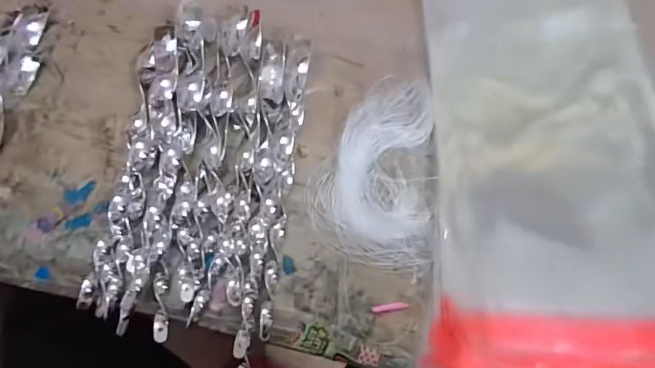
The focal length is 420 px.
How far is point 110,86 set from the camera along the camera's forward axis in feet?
1.334

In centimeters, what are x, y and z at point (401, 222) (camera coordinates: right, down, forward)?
(6.5, 3.5, 38.8)

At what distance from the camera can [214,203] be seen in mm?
350

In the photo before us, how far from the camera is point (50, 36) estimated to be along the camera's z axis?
42.2 centimetres

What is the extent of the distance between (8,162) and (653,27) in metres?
0.704

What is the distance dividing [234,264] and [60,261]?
0.153 m

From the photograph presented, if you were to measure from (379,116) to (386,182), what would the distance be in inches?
2.77

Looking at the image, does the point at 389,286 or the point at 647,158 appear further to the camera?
the point at 647,158

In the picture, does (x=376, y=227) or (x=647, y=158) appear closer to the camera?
(x=376, y=227)

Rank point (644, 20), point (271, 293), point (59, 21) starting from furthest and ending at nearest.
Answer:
point (644, 20)
point (59, 21)
point (271, 293)

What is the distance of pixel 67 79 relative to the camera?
0.408 meters

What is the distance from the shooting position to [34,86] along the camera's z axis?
1.303ft

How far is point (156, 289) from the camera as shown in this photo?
0.333 m

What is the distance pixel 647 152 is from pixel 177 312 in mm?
459

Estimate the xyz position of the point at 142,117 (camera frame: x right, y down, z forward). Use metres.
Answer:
(-0.180, -0.064, 0.390)

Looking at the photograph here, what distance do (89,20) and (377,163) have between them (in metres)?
0.347

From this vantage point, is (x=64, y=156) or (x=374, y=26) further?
(x=374, y=26)

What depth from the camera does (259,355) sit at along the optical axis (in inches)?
34.92

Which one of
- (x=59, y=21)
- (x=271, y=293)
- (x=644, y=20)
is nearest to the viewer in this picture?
(x=271, y=293)

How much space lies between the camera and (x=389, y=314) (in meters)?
0.366

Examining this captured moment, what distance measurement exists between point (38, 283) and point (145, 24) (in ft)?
0.930

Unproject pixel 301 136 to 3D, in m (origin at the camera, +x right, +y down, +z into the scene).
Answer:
(-0.027, -0.047, 0.416)

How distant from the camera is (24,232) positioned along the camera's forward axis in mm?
343
